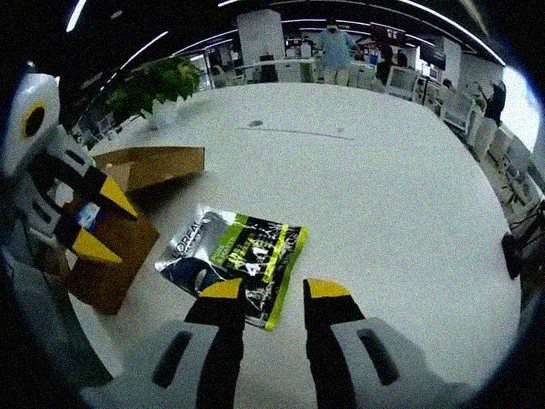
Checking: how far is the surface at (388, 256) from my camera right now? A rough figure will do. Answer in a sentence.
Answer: The surface at (388, 256) appears at a camera distance of 17 cm.
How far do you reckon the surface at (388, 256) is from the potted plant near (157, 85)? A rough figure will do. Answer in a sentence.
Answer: Taking depth into account, the surface at (388, 256) and the potted plant near (157, 85) are 77 cm apart.
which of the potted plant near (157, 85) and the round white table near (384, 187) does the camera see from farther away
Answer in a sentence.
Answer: Measured from the camera, the farther of the potted plant near (157, 85) and the round white table near (384, 187) is the potted plant.
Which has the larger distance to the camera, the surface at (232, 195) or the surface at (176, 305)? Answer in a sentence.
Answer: Out of the surface at (232, 195) and the surface at (176, 305), the one further from the camera is the surface at (232, 195).
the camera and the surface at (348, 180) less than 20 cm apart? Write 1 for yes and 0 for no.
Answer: 0
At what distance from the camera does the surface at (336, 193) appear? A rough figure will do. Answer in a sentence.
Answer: The estimated depth of the surface at (336, 193) from the camera is 24 cm.
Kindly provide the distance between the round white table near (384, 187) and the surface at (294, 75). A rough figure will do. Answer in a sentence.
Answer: The real-world distance between the round white table near (384, 187) and the surface at (294, 75) is approximately 298 cm.
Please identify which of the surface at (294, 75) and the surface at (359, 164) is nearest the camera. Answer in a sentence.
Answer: Looking at the surface at (294, 75) and the surface at (359, 164), what sits nearer the lens is the surface at (359, 164).
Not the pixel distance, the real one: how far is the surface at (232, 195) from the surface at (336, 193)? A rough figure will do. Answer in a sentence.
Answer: The surface at (232, 195) and the surface at (336, 193) sit about 15 cm from each other.
